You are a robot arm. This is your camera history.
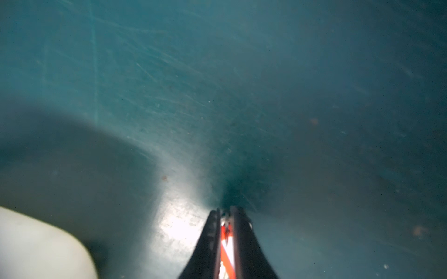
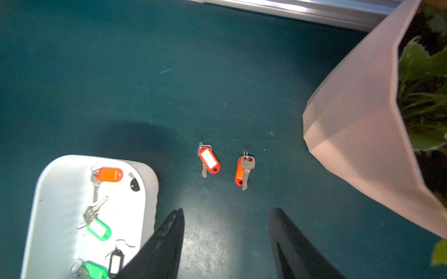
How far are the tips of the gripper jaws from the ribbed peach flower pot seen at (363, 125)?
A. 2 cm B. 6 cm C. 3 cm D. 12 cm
D. 12 cm
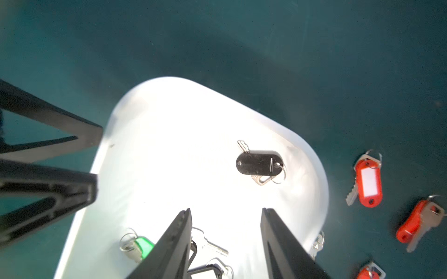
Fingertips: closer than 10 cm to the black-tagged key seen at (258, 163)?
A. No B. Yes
B. Yes
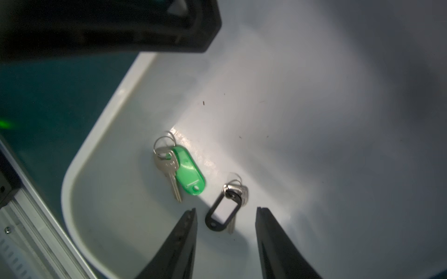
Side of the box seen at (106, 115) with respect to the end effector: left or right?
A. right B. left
B. left
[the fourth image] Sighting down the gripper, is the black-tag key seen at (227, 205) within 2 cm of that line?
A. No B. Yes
A. No
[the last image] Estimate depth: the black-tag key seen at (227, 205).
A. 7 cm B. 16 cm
B. 16 cm
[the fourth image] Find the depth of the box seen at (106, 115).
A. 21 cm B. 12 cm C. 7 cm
C. 7 cm
